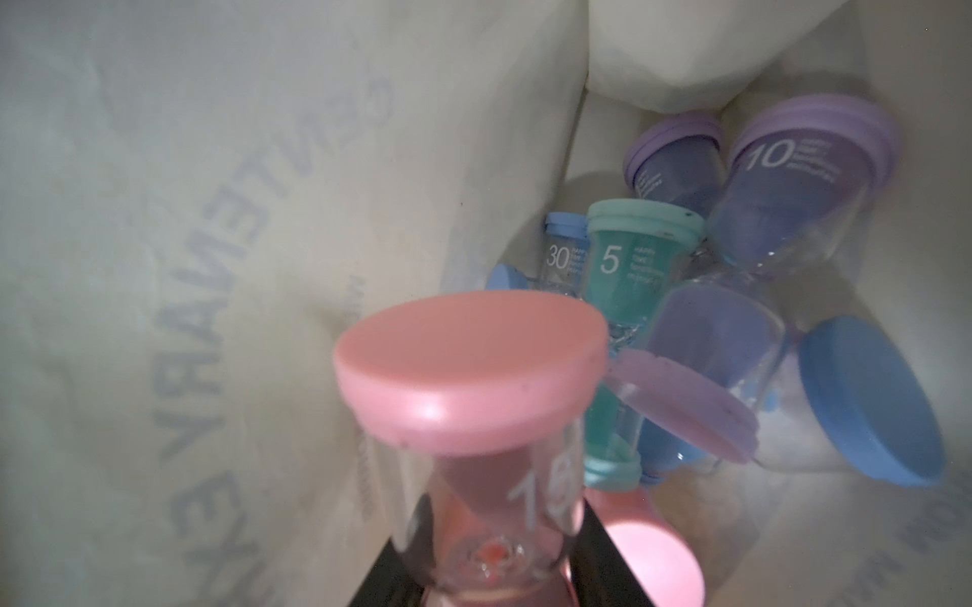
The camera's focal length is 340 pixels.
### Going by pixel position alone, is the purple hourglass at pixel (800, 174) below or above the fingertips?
Above.

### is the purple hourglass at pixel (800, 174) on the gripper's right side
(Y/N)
Y

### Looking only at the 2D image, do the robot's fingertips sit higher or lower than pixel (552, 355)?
Lower.

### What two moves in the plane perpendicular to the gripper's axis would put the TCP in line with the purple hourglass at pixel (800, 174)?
Right: 97 mm, up: 76 mm.

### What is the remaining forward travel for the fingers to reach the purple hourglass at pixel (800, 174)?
About 52 mm.

